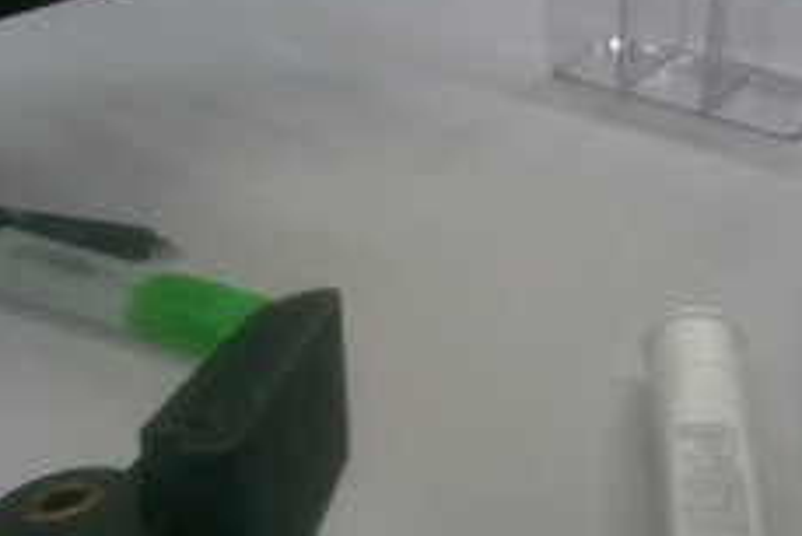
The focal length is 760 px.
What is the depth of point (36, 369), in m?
0.233
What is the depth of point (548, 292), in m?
0.246
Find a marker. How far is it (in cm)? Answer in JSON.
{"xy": [110, 296], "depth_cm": 23.8}
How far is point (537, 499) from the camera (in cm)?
18.6
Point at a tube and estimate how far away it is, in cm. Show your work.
Position in the image: (716, 516)
Opposite edges: (661, 515), (759, 507)
Span in pixels = sqrt((759 - 661)^2 + (515 - 507)^2) = 98 px
Actual span: about 2.0 cm
Depth = focal length * actual span / span in pixels = 760 * 2.0 / 98 = 15.5 cm
